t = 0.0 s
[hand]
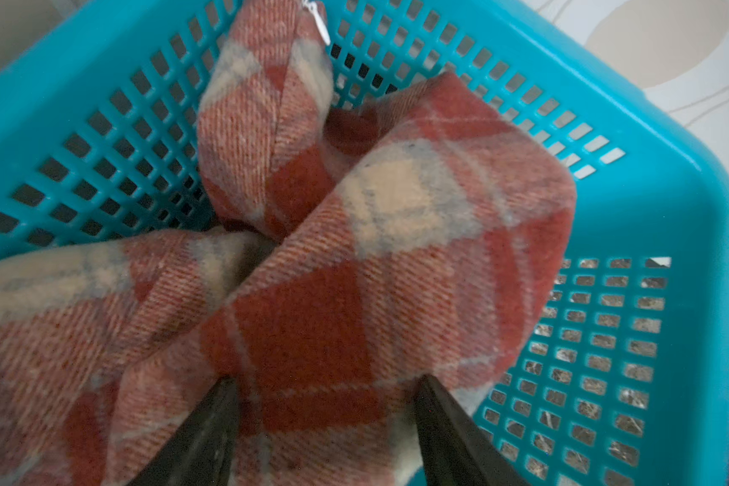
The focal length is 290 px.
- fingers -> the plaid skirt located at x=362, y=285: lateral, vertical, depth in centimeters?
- 1.2 centimetres to the right, 3.3 centimetres up and 1.1 centimetres forward, relative to the hand.
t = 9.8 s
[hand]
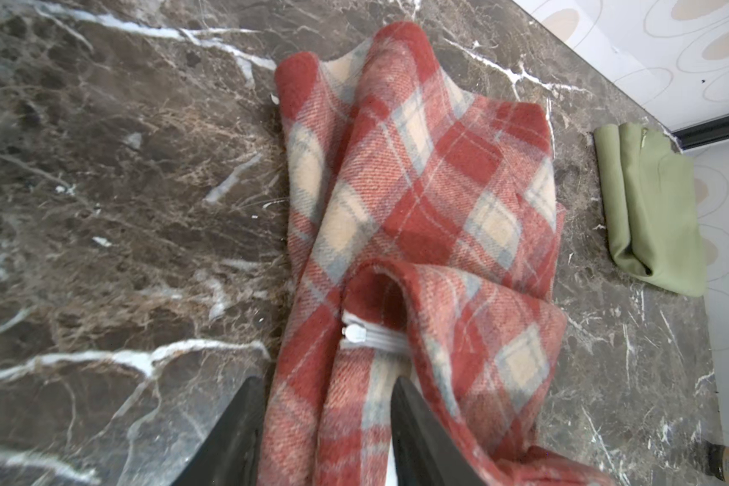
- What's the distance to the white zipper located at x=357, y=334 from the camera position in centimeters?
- Close to 14.1 centimetres.
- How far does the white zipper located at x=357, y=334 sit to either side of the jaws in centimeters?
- Probably 1.6 centimetres to the right.
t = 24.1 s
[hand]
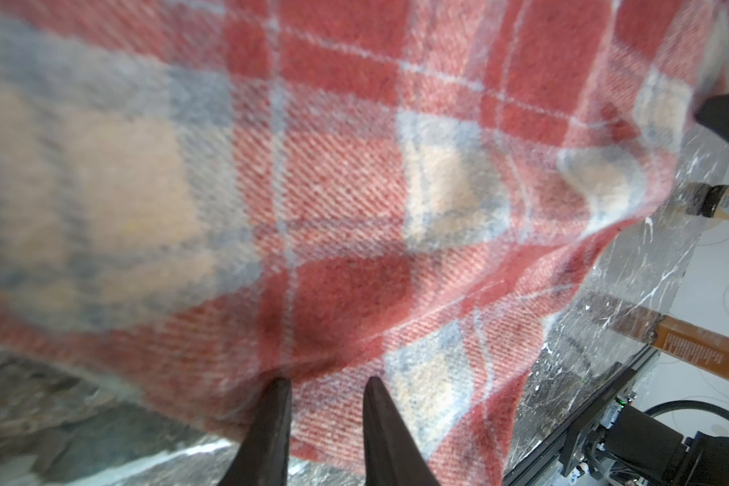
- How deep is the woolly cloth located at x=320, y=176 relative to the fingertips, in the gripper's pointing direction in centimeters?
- About 1.3 centimetres.
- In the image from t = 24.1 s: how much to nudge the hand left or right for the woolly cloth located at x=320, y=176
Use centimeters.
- Around 0.1 centimetres to the left.
